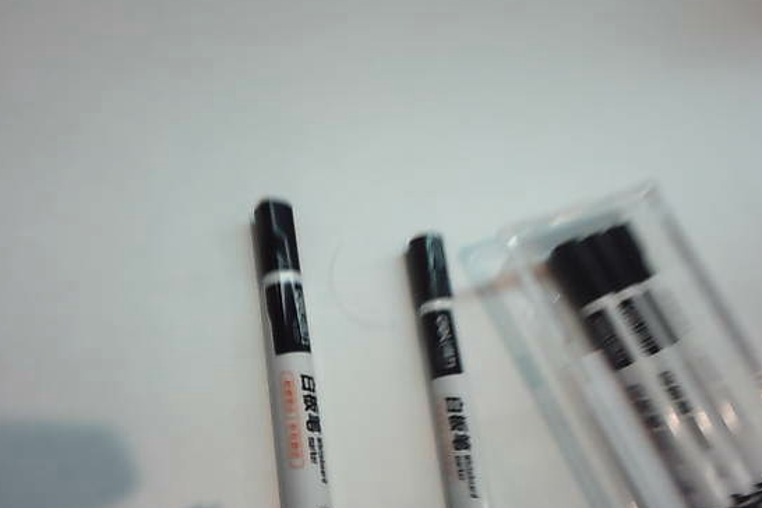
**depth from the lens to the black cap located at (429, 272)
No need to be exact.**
27 centimetres

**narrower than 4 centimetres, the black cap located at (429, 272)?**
Yes

